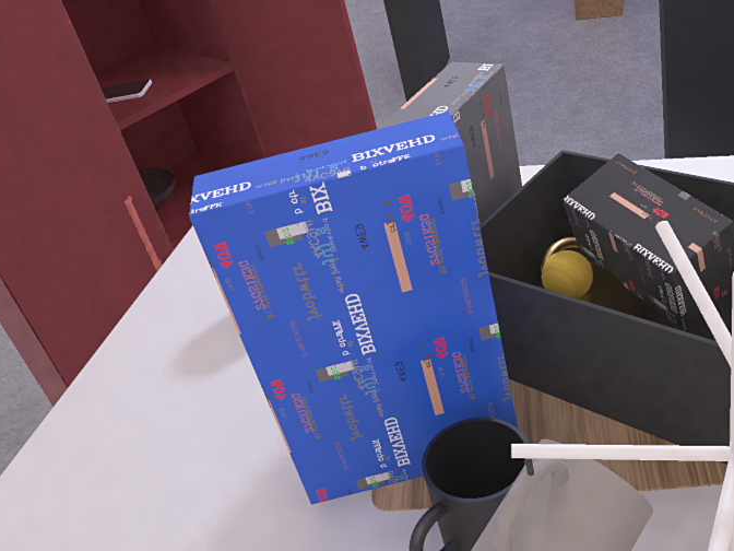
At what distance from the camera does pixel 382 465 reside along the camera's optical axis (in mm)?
704

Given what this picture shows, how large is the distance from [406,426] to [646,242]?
0.239 m

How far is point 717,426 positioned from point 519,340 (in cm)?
17.7

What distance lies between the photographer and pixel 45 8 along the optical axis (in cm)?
129.9

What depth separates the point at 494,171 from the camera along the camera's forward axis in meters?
0.847

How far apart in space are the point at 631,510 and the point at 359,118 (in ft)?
3.991

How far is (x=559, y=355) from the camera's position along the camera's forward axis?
2.345 ft

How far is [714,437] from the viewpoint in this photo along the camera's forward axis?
0.645 metres

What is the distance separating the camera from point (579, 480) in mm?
499

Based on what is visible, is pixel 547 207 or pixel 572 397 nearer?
pixel 572 397

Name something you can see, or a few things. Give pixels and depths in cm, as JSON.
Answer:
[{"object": "box", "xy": [635, 246], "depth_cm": 67.3}, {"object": "mug", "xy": [567, 510], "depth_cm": 49.3}, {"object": "ball", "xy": [567, 273], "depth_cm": 71.2}]

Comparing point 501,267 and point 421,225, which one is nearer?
point 421,225

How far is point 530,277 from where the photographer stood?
861mm

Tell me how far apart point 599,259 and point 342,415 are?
27.1cm

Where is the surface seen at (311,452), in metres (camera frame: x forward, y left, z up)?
(0.687, 0.044, -0.140)

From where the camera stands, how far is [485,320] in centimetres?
63.0

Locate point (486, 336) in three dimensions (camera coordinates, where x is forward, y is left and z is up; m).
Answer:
(0.639, -0.089, -0.045)
